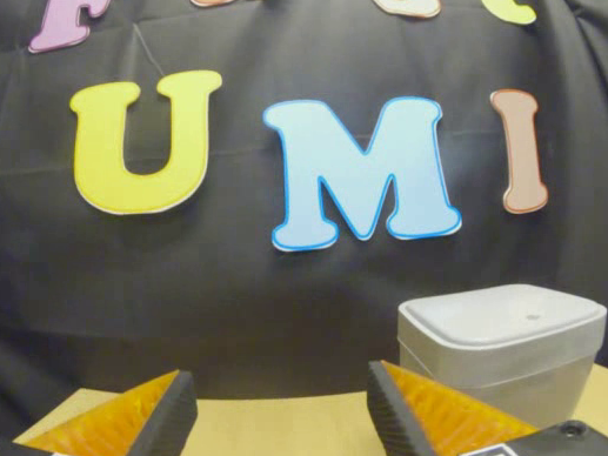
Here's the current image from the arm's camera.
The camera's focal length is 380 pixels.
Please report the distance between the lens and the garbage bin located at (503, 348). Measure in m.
0.305 m
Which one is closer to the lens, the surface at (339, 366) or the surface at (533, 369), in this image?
The surface at (533, 369)
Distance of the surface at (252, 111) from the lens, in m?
0.713 m
